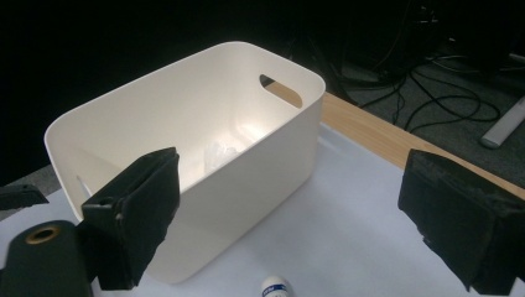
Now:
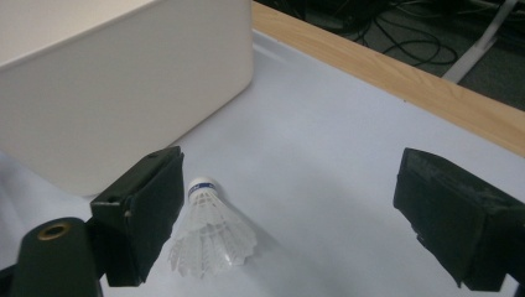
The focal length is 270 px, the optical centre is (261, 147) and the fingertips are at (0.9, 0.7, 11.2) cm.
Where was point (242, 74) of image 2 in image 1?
[306, 172]
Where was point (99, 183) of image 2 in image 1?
[184, 274]
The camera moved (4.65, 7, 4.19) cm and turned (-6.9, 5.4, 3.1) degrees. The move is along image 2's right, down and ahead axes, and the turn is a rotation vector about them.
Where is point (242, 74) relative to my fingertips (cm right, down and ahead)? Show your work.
In image 1: (306, 172)
Lens distortion: small
Without the rotation = (306, 172) rotated by (6.9, -5.4, -3.1) degrees = (280, 138)
Disparity in y = 138 − 74 = 64 px
Pixels from centre = 138 − 147 = -9 px
Depth = (focal length × move down − pixels from centre × move ahead) ÷ disparity = (270 × 7 − (-9) × 4.19) ÷ 64 = (1890 − (-37.71)) ÷ 64 = 1927.71 ÷ 64 = 30.1 cm
Right of the camera = (x − centre x) × depth ÷ focal length = (242 − 261) × 30.1 ÷ 270 = -2.1 cm
Down from the camera = (y − centre y) × depth ÷ focal length = (74 − 147) × 30.1 ÷ 270 = -8.1 cm
From the fingertips = (right, down, depth) − fingertips = (-2.1, -8.1, 30.1) − (0.9, 0.7, 11.2) = (-3.0, -8.8, 18.9) cm
Between the fingers? no
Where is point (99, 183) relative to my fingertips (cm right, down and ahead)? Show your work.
In image 1: (184, 274)
Lens distortion: small
Without the rotation = (184, 274) rotated by (6.9, -5.4, -3.1) degrees = (166, 244)
Disparity in x = 166 − 99 = 67 px
Pixels from centre = 166 − 261 = -95 px
Depth = (focal length × move right − pixels from centre × move ahead) ÷ disparity = (270 × 4.65 − (-95) × 4.19) ÷ 67 = (1255.5 − (-398.05)) ÷ 67 = 1653.55 ÷ 67 = 24.7 cm
Right of the camera = (x − centre x) × depth ÷ focal length = (99 − 261) × 24.7 ÷ 270 = -14.8 cm
Down from the camera = (y − centre y) × depth ÷ focal length = (183 − 147) × 24.7 ÷ 270 = 3.3 cm
From the fingertips = (right, down, depth) − fingertips = (-14.8, 3.3, 24.7) − (0.9, 0.7, 11.2) = (-15.7, 2.6, 13.5) cm
Between the fingers? no
